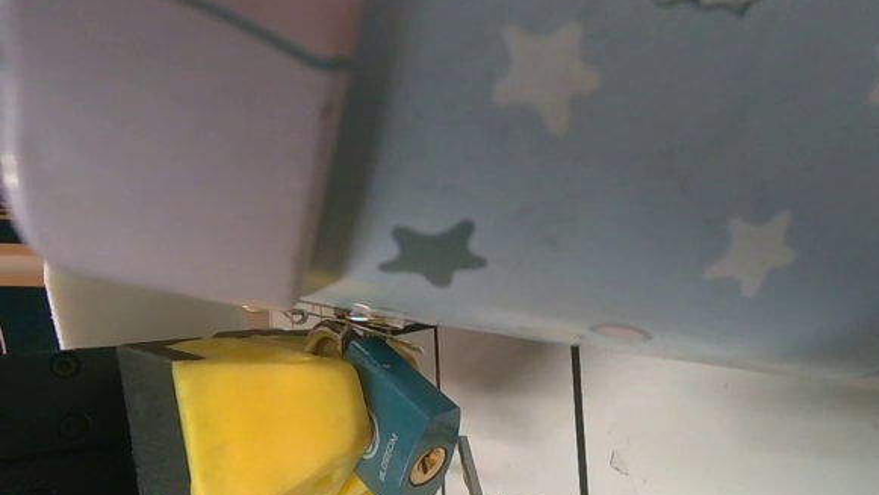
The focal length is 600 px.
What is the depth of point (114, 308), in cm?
16.5
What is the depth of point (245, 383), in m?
0.109
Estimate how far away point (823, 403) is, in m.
0.118
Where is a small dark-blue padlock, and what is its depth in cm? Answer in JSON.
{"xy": [391, 429], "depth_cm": 10.5}
